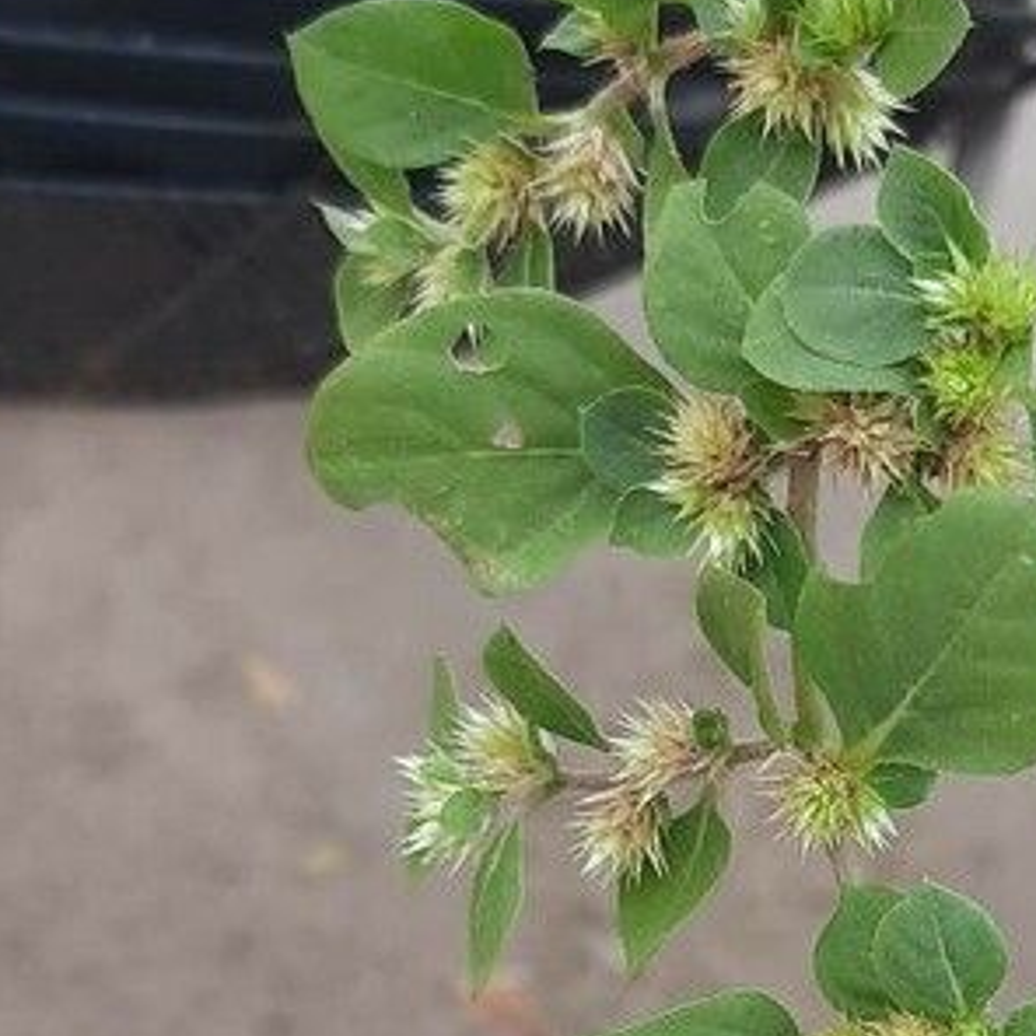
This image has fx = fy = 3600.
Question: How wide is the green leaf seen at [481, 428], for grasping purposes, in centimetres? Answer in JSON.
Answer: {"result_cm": 2.7}

